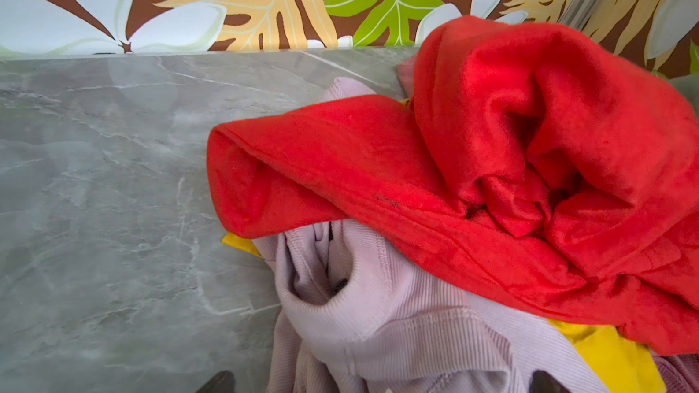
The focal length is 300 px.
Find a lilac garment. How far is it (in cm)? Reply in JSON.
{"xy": [399, 341], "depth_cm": 14.1}
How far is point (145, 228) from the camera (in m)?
0.218
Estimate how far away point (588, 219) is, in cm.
15.1
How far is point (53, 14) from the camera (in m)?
0.297
